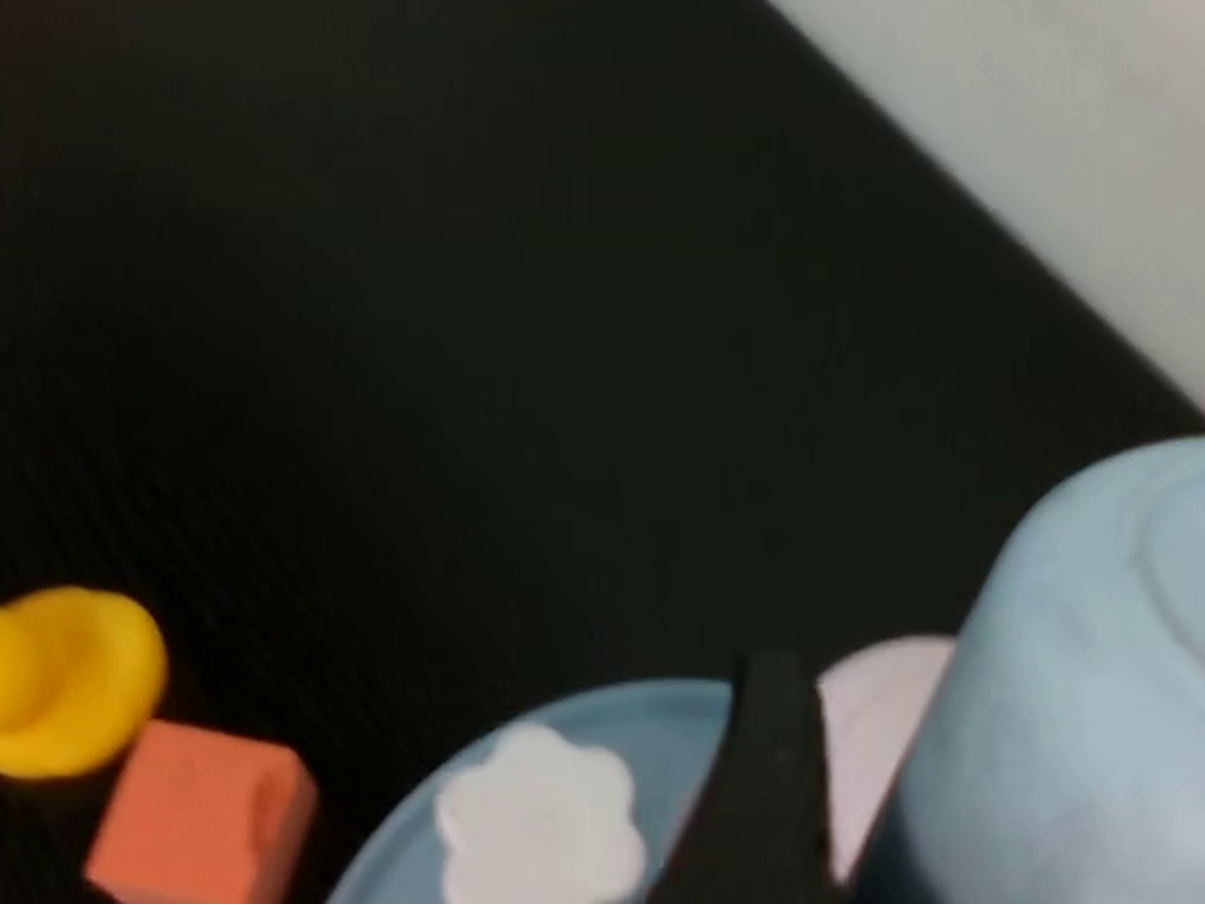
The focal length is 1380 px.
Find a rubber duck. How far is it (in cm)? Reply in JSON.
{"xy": [46, 680], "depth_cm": 34.4}
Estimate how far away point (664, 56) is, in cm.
50.9
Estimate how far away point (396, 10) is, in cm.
51.1
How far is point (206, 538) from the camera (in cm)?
39.9
